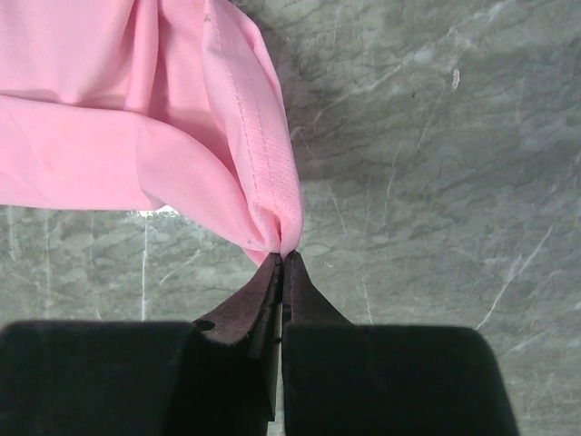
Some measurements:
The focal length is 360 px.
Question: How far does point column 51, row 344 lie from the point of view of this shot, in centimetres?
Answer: approx. 3.2 centimetres

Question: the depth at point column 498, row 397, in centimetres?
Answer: approx. 3.0 centimetres

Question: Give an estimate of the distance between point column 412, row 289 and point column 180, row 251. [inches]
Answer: approx. 6.1 inches

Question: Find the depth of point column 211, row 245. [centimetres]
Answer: approx. 23.6 centimetres

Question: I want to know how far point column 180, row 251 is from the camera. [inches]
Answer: approx. 9.5 inches

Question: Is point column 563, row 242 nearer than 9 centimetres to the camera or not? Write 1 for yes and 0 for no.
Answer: 0

